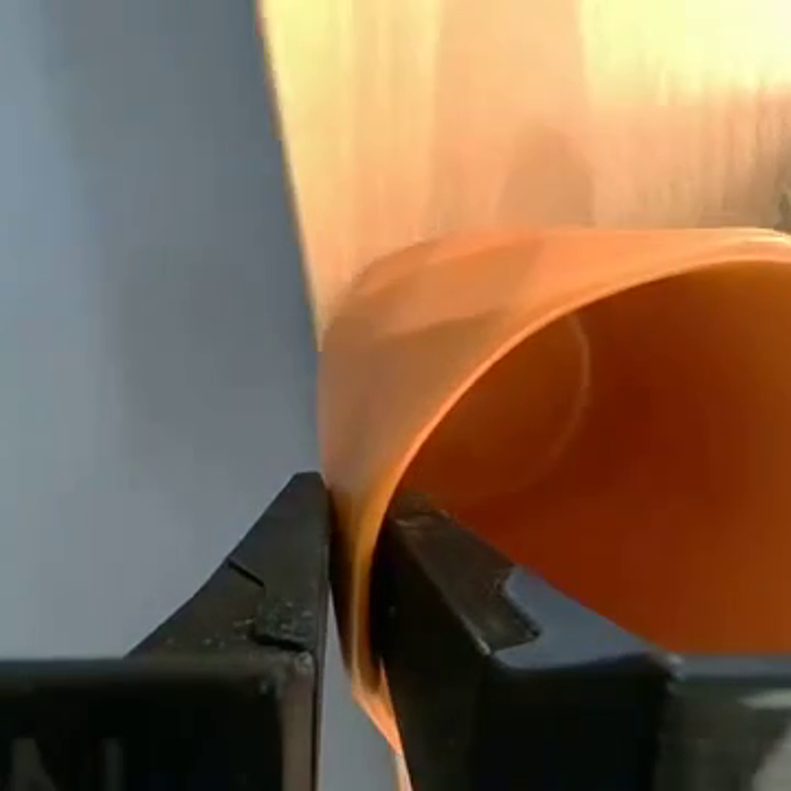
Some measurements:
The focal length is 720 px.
**Question:** from the fingertips, is the orange-brown mug at (651, 418) under 18 cm away
Return JSON.
**Answer:** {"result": true}

